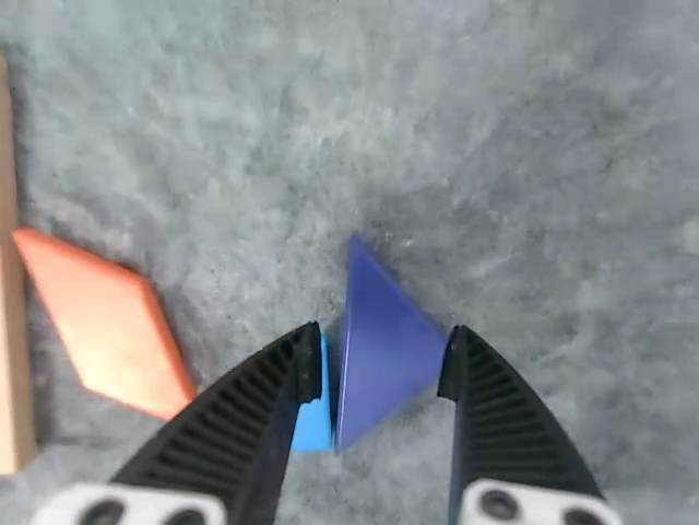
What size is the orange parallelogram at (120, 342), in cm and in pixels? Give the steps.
True span: about 5.3 cm
Edge pixels: (74, 246), (156, 416)
Apparent span = sqrt((156 - 74)^2 + (416 - 246)^2) = 189 px
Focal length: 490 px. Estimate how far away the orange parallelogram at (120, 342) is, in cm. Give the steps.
Depth = focal length * true span / apparent span = 490 * 5.3 / 189 = 13.7 cm
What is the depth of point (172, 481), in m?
0.078
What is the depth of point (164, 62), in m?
0.139
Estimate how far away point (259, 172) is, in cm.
14.3
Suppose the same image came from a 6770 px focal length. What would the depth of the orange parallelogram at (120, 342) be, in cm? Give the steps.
Depth = focal length * true span / apparent span = 6770 * 5.3 / 189 = 189.8 cm
